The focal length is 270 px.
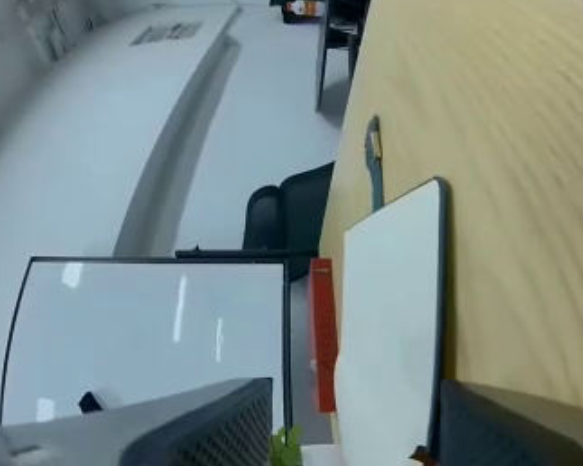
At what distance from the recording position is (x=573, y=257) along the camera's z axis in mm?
49

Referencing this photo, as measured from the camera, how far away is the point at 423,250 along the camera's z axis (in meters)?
0.130

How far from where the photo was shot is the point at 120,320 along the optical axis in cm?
69.2

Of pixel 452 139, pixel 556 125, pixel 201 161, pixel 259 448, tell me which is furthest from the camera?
pixel 201 161

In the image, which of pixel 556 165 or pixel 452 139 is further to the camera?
pixel 452 139

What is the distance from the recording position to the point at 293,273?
83.3 cm

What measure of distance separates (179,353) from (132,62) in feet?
6.724

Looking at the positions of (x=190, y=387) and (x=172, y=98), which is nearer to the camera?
(x=190, y=387)

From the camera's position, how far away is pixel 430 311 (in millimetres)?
120

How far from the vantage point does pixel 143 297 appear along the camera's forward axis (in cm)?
72.5

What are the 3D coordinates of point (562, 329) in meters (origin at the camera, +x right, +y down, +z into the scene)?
(0.075, 0.027, 0.051)

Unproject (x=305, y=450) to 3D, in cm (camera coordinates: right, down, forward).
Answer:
(0.7, 29.0, 30.7)

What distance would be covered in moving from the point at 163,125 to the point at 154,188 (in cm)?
32.4

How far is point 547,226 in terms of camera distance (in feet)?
0.194

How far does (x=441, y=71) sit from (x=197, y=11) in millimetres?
3056

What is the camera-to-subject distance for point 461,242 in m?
0.106

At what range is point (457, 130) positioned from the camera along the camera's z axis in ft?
0.353

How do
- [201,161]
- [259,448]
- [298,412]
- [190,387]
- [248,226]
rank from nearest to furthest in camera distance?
[259,448]
[190,387]
[298,412]
[248,226]
[201,161]

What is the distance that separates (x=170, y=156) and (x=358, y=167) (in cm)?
135.7

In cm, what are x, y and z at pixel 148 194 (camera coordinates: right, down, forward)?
(-65.0, -17.7, 121.9)

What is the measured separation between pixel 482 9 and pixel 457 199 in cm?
8.7

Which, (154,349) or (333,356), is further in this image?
(154,349)

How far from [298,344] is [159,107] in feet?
4.520
